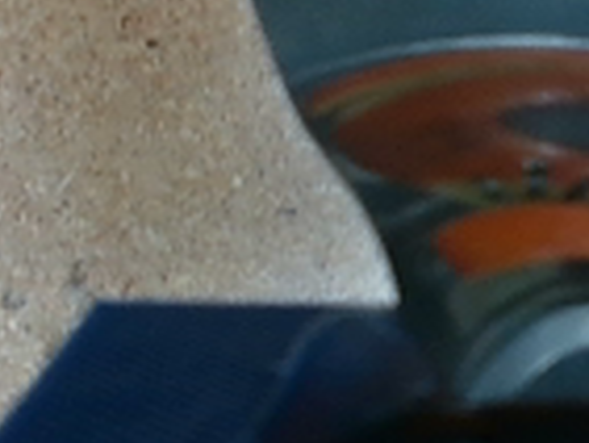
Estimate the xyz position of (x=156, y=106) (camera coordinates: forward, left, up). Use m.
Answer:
(0.262, 0.028, 0.023)

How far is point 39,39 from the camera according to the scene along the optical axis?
0.259 metres

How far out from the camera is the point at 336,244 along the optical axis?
0.877 feet

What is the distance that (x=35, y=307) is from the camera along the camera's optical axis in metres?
0.262

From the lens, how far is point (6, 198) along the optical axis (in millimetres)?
260

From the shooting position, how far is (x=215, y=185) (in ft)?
0.866

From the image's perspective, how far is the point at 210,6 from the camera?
0.262 metres

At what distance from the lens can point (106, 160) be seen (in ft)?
0.859

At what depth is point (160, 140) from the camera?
0.263m

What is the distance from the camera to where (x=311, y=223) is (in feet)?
0.874
